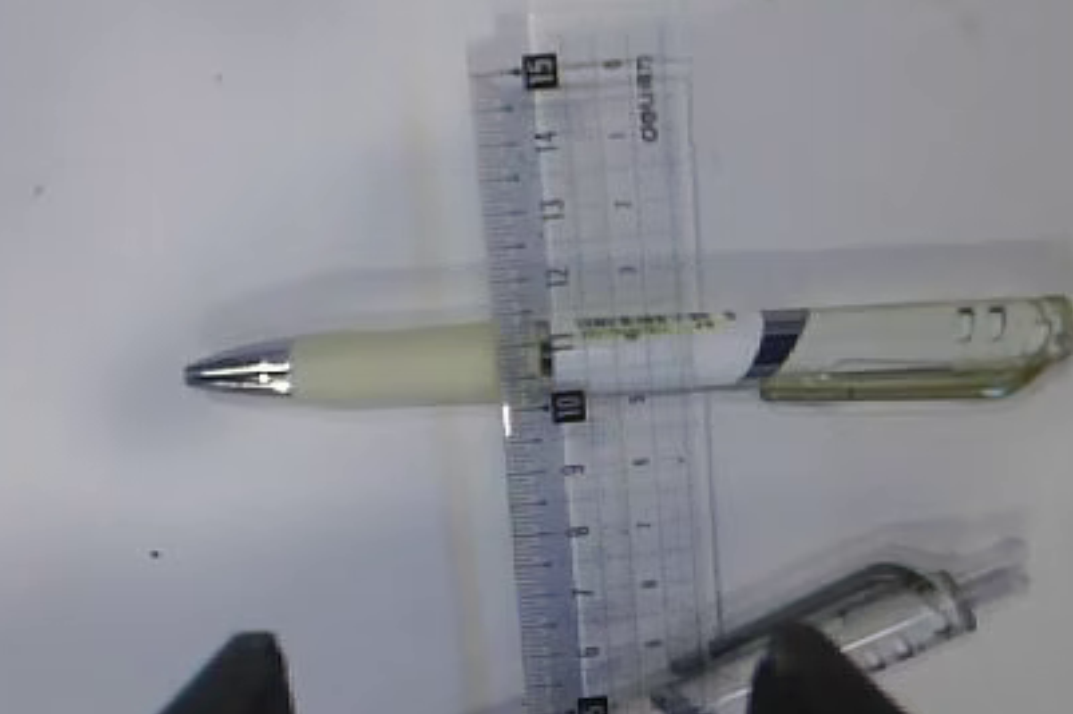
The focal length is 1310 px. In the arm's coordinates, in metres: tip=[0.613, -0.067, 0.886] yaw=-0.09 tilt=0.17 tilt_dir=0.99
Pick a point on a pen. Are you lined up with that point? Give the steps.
Pen: at (978, 348)
Spot straight below the gripper: (459, 400)
Gap right in the image ~ 0.082 m
Gap up in the image ~ 0.007 m
Image right, in the arm's axes = (cos(yaw), sin(yaw)) = (cos(-0.09), sin(-0.09)) = (0.996, -0.090)
Image up, in the arm's axes = (-sin(yaw), cos(yaw)) = (0.090, 0.996)
Move = gap right * image right + gap up * image up = 0.082 * (0.996, -0.090) + 0.007 * (0.090, 0.996) = (0.082, 0.000) m
Goal = tip + move = (0.613, -0.067) + (0.082, 0.000) = (0.695, -0.067) m
Distance to move = sqrt(0.082**2 + 0.000**2) = 0.082 m
Lined up (within 0.02 m)? 0.082 >= 0.02, so no
